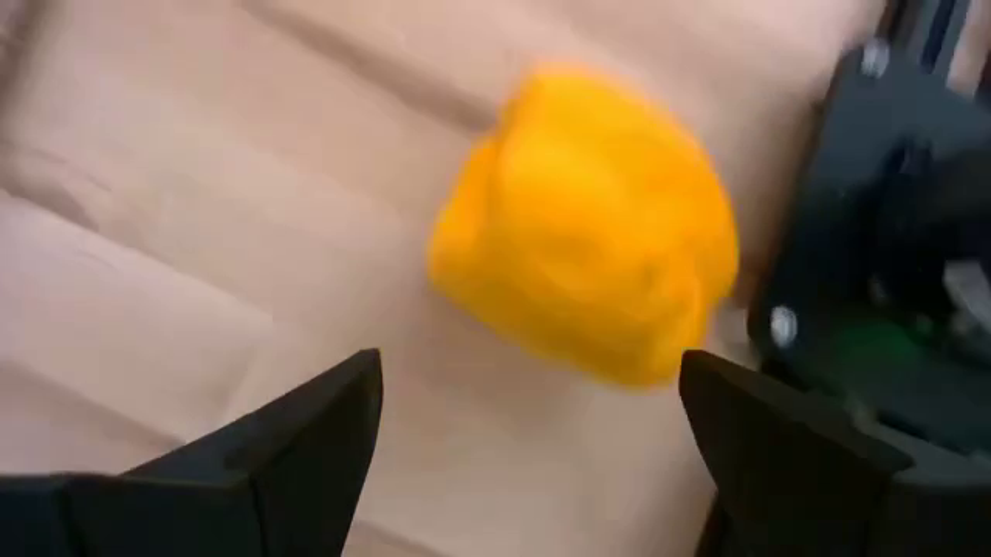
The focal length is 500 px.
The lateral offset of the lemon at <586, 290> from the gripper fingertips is 0.9 cm right.
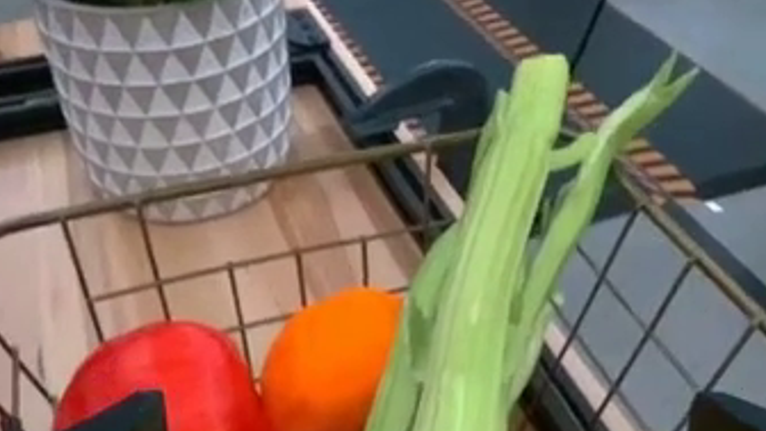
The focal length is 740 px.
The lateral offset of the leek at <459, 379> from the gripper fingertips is 1.1 cm right.
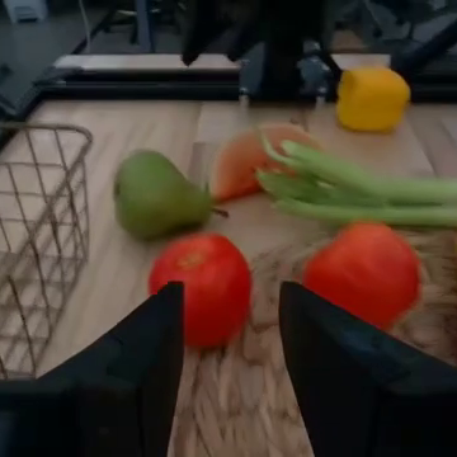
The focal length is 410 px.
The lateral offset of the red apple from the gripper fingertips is 1.2 cm left.
